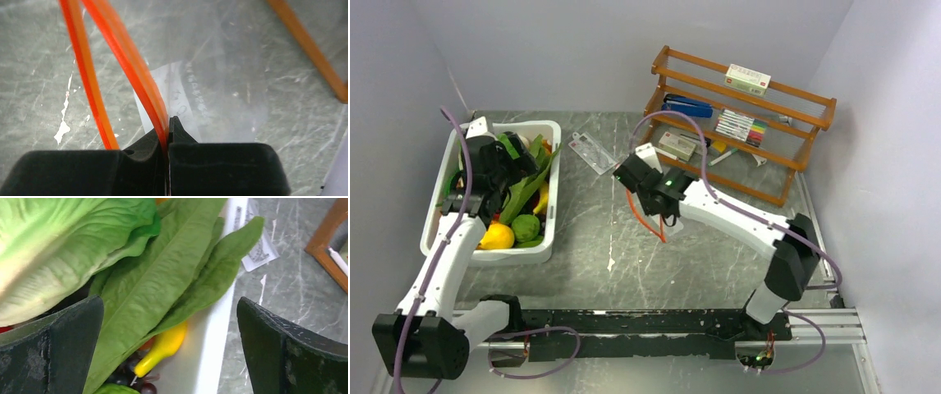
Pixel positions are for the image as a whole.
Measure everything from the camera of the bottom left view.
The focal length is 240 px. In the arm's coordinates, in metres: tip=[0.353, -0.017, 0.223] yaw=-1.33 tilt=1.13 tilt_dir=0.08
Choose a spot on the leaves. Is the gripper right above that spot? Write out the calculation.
Leaves: at (166, 275)
Where the gripper would land: (151, 304)
Gap right in the image ≈ 0.010 m
Gap up in the image ≈ 0.024 m
Image right, in the arm's axes = (cos(yaw), sin(yaw)) = (cos(-1.33), sin(-1.33)) = (0.238, -0.971)
Image up, in the arm's axes = (-sin(yaw), cos(yaw)) = (0.971, 0.238)
Move = gap right × image right + gap up × image up = 0.010 × (0.238, -0.971) + 0.024 × (0.971, 0.238) = (0.026, -0.004) m
New position = tip + move = (0.353, -0.017) + (0.026, -0.004) = (0.379, -0.021) m
Distance to move = √(0.026² + (-0.004)²) = 0.026 m
Lined up (within 0.02 m)? 0.026 ≥ 0.02, so no
